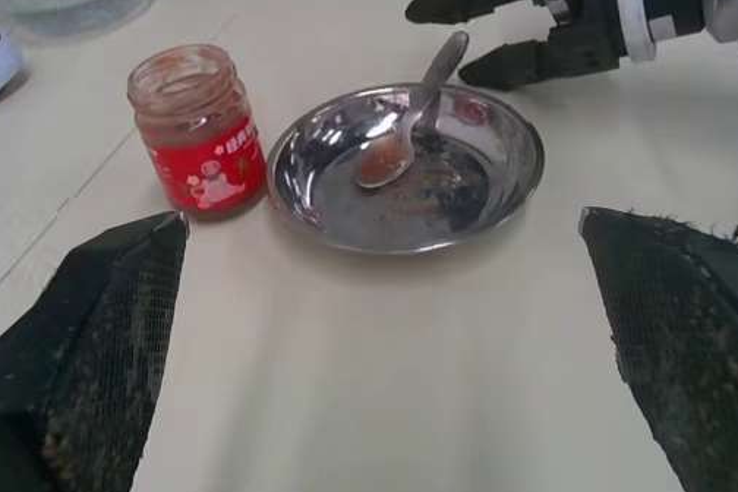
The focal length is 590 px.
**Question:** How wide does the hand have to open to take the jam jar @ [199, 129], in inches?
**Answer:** 2 in

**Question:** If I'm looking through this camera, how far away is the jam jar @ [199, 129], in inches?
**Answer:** 11 in

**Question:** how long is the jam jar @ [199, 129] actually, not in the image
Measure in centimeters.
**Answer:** 9 cm

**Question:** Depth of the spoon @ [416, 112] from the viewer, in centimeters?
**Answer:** 33 cm

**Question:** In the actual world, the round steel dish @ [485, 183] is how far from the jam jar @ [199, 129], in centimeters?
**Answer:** 14 cm

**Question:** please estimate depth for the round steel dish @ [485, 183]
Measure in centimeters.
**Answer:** 29 cm

